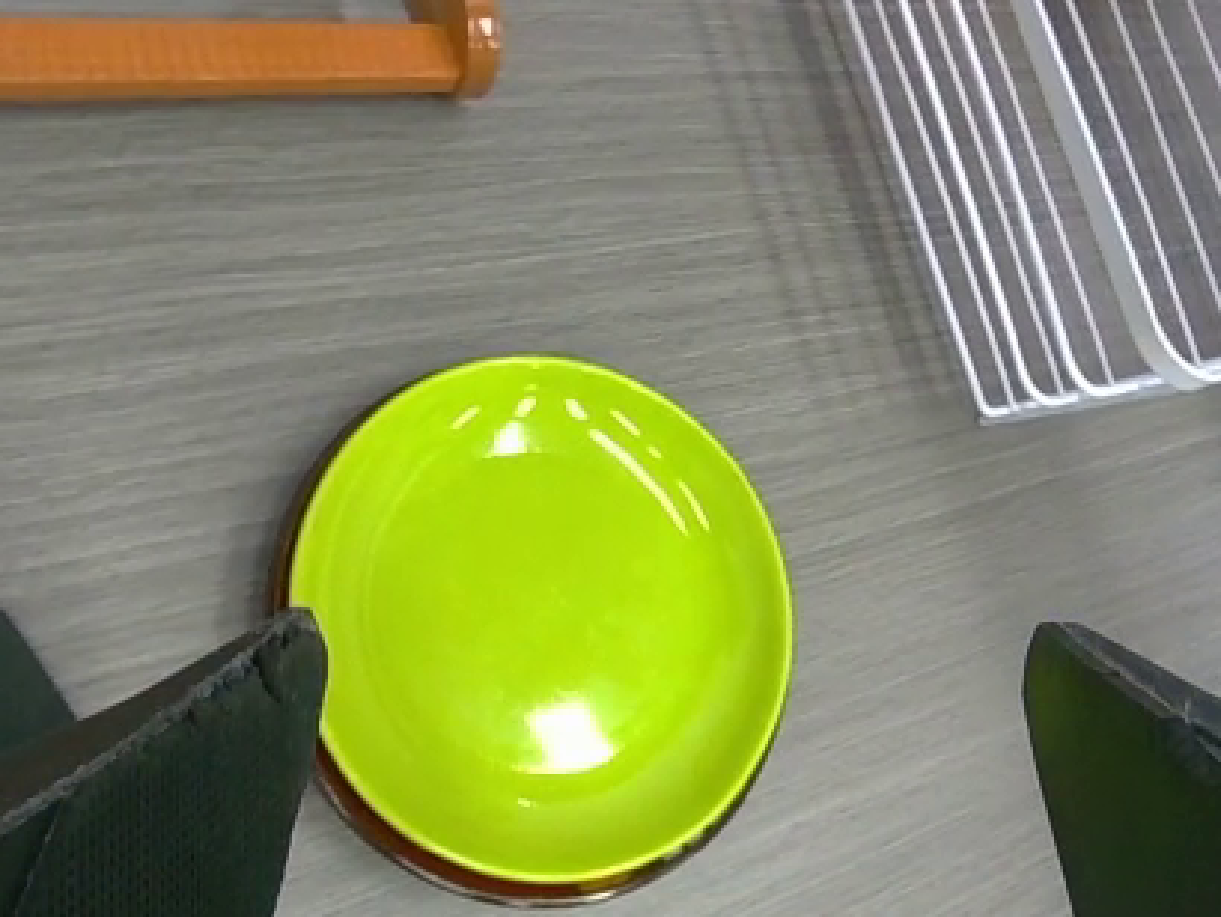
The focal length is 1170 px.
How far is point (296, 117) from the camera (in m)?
0.359
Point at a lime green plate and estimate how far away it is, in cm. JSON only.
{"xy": [540, 570], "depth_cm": 34.8}
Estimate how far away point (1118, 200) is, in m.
0.540
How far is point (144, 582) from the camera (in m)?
0.306
